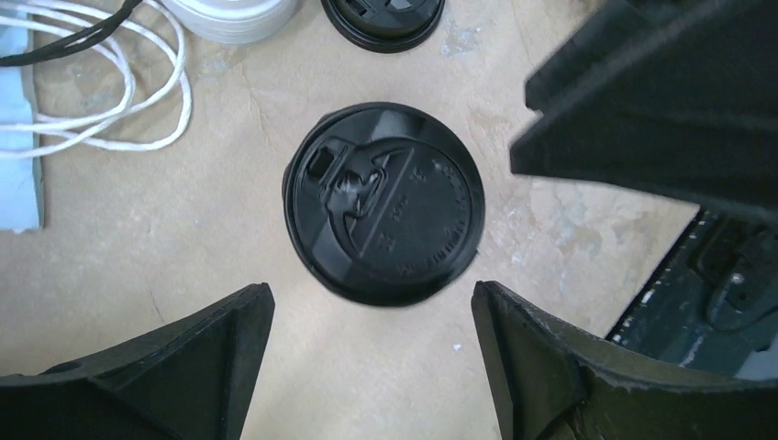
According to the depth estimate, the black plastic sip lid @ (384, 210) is 16.5 centimeters from the camera.
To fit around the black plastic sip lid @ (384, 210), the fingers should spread 8.4 centimeters.
